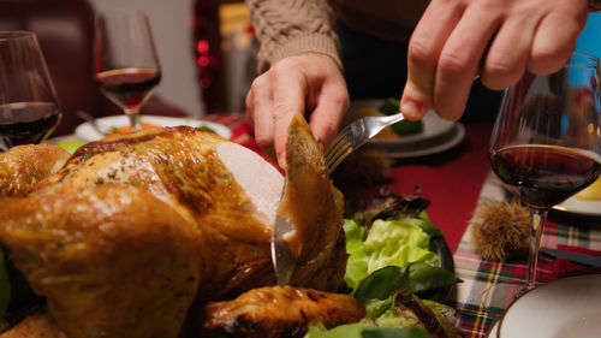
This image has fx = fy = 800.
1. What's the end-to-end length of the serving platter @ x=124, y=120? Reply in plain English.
0.25 metres.
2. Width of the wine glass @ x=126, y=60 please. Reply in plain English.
My estimate is 0.10 metres.
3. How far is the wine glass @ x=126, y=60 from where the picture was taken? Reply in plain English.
I'd estimate 1.26 metres.
